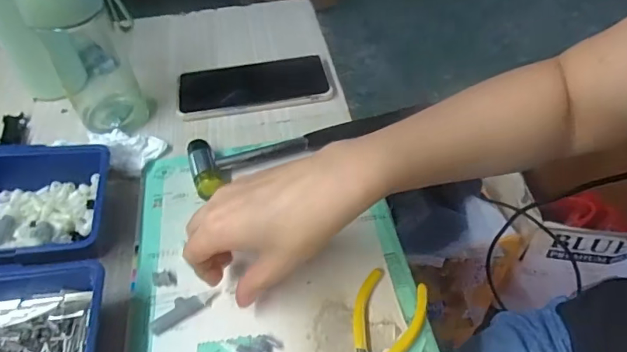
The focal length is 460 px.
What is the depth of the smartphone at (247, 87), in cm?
49.9
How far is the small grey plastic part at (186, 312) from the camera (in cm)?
33.3
